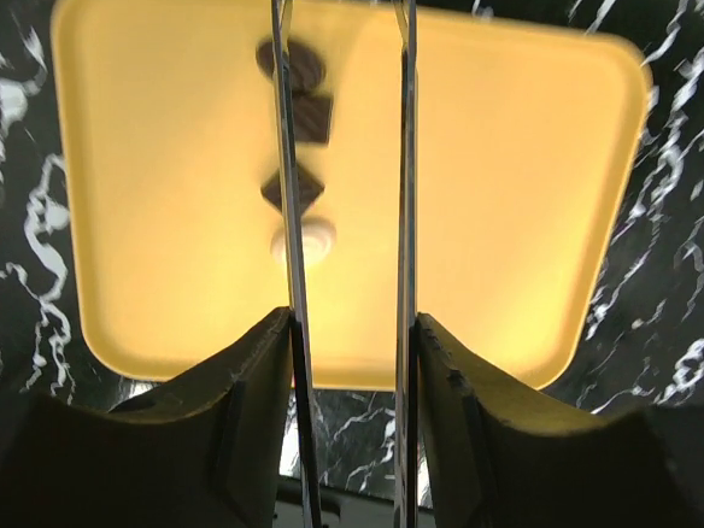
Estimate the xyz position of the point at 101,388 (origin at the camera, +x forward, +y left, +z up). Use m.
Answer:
(0.307, 0.162, -0.081)

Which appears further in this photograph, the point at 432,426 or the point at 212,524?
the point at 432,426

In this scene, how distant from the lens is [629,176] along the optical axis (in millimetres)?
280

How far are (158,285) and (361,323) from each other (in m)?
0.125

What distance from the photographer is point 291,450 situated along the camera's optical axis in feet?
1.099

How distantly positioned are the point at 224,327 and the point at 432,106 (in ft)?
0.590

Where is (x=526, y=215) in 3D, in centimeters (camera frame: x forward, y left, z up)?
(28.1, -10.5, 3.0)

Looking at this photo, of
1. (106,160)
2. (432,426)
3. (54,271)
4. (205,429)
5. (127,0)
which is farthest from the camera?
(54,271)

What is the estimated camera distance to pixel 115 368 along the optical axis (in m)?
0.287

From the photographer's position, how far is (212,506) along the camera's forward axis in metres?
0.070

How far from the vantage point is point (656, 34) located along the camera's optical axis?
25.2 cm

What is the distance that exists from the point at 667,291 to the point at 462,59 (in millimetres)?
211

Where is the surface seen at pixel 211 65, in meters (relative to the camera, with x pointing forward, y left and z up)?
(0.239, 0.072, 0.101)

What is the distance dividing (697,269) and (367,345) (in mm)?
227

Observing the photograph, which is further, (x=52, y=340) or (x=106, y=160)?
(x=52, y=340)

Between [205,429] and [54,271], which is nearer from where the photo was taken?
[205,429]

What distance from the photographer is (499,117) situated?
0.850 ft

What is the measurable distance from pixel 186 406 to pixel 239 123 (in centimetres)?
20.6

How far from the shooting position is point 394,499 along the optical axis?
14.05 inches

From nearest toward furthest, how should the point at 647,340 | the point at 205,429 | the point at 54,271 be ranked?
the point at 205,429 < the point at 54,271 < the point at 647,340

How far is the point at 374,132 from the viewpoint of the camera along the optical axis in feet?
0.846

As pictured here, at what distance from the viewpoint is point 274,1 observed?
0.222 m

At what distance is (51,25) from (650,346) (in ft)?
1.354
